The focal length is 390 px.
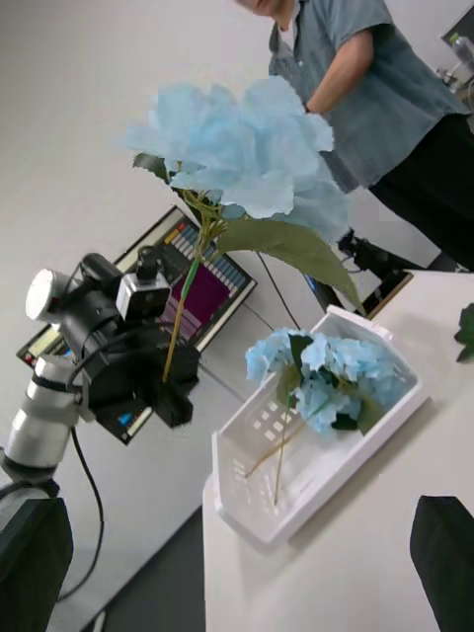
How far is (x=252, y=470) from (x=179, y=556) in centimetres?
211.5

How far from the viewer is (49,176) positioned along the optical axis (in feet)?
7.042

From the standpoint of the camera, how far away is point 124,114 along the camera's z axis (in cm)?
215.3

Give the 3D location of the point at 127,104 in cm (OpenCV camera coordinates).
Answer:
(-58.0, -119.1, 214.8)

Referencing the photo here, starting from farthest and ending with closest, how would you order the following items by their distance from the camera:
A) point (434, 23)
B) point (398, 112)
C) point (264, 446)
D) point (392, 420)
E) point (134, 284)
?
point (434, 23) → point (398, 112) → point (264, 446) → point (392, 420) → point (134, 284)

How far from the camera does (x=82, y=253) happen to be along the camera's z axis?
7.297 feet

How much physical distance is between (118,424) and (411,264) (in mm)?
1423

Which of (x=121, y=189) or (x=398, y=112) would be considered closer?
(x=398, y=112)

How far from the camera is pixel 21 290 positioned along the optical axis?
2191 mm

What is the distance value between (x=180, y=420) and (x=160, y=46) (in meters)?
2.413

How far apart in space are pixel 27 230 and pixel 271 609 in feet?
7.291

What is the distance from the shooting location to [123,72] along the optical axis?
2.120 m

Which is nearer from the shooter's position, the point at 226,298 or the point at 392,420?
the point at 392,420

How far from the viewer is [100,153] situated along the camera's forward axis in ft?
7.107

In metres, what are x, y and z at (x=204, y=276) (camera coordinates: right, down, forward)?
(-0.148, -0.227, 2.134)

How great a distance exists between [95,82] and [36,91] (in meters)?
0.319

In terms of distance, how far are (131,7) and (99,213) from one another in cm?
111.6

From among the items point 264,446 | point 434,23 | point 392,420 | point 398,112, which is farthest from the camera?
point 434,23

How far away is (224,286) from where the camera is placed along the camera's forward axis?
84.97 inches

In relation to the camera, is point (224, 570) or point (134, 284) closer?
point (134, 284)

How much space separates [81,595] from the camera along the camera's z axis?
261.6 centimetres

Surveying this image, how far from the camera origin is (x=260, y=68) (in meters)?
2.194

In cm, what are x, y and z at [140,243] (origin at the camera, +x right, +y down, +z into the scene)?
(-49.3, -40.0, 209.9)
